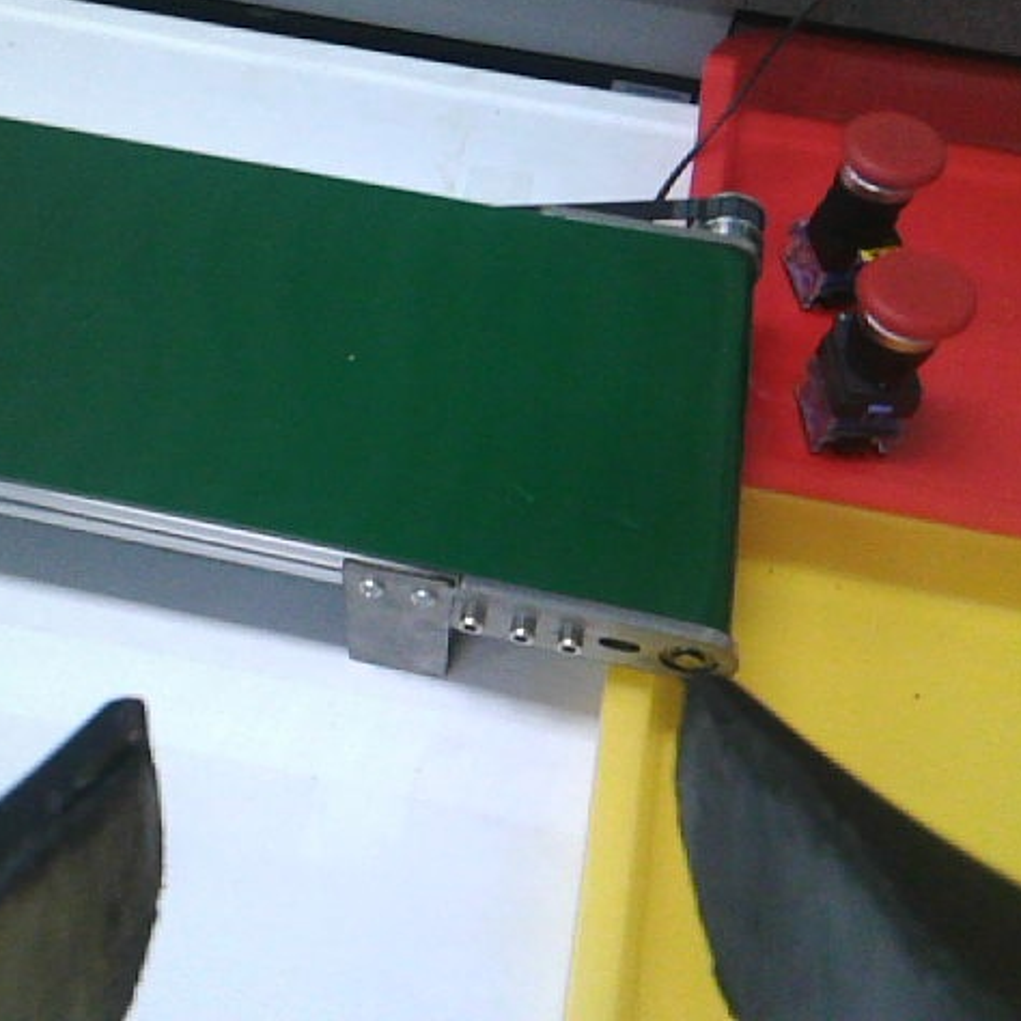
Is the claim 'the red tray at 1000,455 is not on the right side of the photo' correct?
no
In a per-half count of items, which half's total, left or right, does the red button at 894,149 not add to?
left
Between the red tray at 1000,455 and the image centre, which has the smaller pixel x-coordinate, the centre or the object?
the centre
